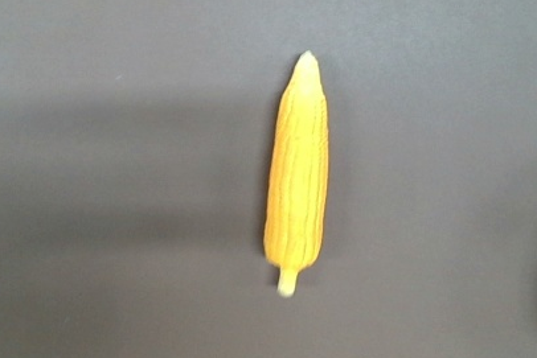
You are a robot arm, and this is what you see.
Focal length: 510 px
width of the corn (mm)	48
the corn end-to-end length (mm)	210
